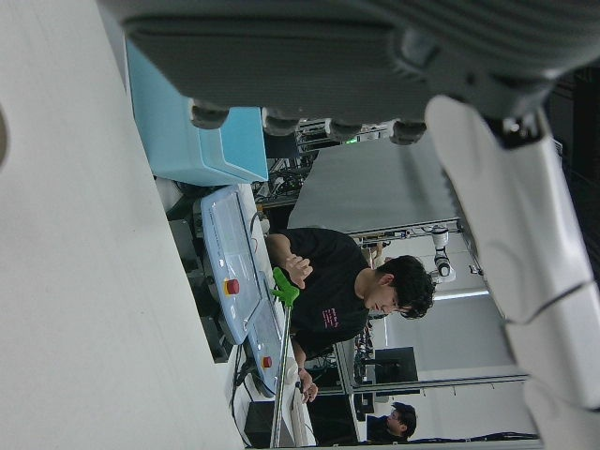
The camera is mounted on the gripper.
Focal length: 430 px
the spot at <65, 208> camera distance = 461 millimetres
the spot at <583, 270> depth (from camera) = 102 millimetres
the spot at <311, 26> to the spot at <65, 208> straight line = 464 millimetres
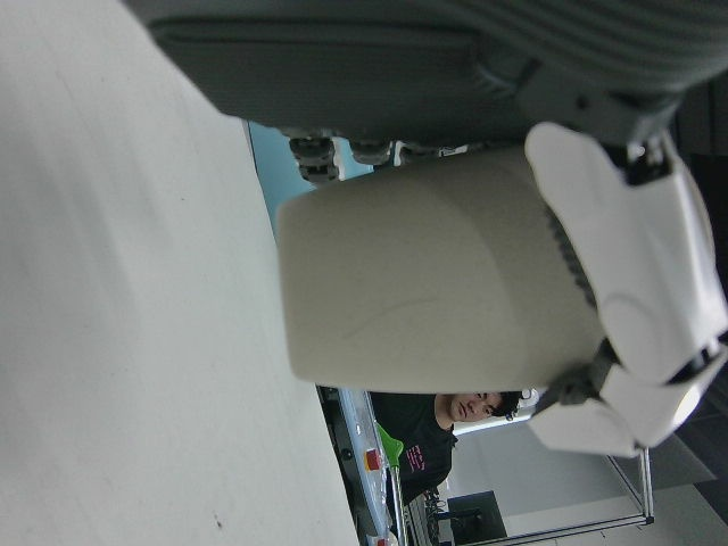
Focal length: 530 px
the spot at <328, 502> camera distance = 572 millimetres
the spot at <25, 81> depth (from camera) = 221 millimetres
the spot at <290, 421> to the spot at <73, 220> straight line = 315 millimetres
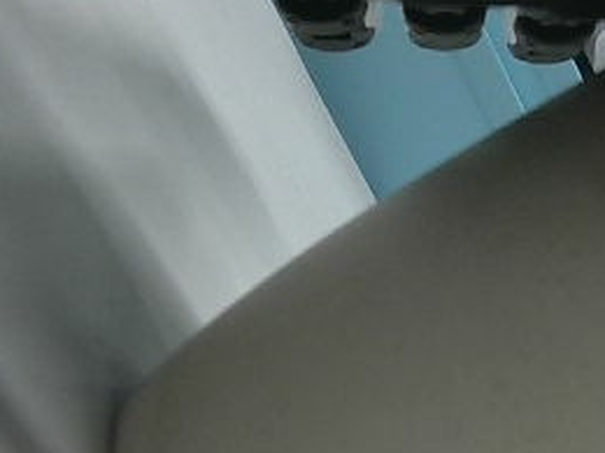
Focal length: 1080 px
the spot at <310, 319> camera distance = 132 millimetres
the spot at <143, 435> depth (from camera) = 149 millimetres
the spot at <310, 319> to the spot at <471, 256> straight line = 24 millimetres
